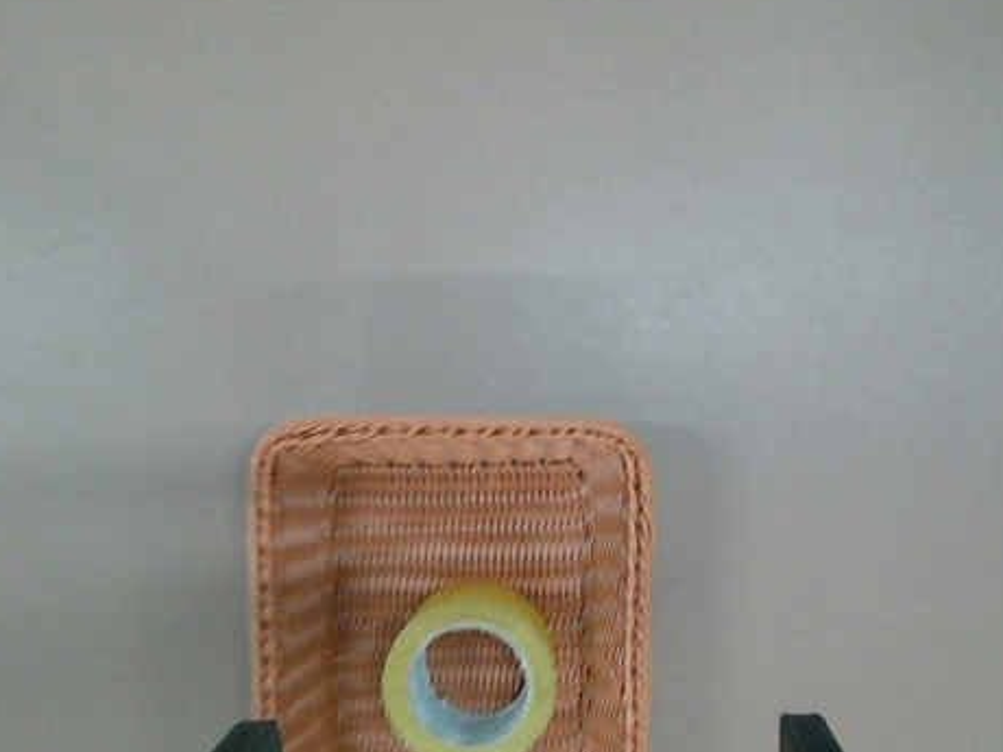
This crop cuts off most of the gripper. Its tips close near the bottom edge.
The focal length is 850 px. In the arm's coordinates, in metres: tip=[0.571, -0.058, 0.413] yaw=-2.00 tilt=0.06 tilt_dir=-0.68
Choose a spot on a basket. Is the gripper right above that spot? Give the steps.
Basket: pixel (376, 508)
Going straight down, the gripper lands at: (556, 480)
Error right in the image ≈ -0.122 m
Error up in the image ≈ -0.017 m
Image right, in the arm's axes = (cos(yaw), sin(yaw)) = (cos(-2.00), sin(-2.00)) = (-0.416, -0.909)
Image up, in the arm's axes = (-sin(yaw), cos(yaw)) = (0.909, -0.416)
Move = error right · image right + error up · image up = -0.122 · (-0.416, -0.909) + (-0.017) · (0.909, -0.416) = (0.035, 0.118) m
New position = tip + move = (0.571, -0.058) + (0.035, 0.118) = (0.606, 0.060) m
Distance to move = √(0.035² + 0.118²) = 0.123 m
Lined up (within 0.02 m)? 0.123 ≥ 0.02, so no
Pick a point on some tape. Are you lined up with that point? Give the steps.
Tape: pixel (467, 742)
Going straight down, the gripper lands at: (556, 480)
Error right in the image ≈ -0.060 m
Error up in the image ≈ -0.166 m
Image right, in the arm's axes = (cos(yaw), sin(yaw)) = (cos(-2.00), sin(-2.00)) = (-0.416, -0.909)
Image up, in the arm's axes = (-sin(yaw), cos(yaw)) = (0.909, -0.416)
Move = error right · image right + error up · image up = -0.060 · (-0.416, -0.909) + (-0.166) · (0.909, -0.416) = (-0.126, 0.124) m
New position = tip + move = (0.571, -0.058) + (-0.126, 0.124) = (0.445, 0.066) m
Distance to move = √((-0.126)² + 0.124²) = 0.177 m
Lined up (within 0.02 m)? 0.177 ≥ 0.02, so no
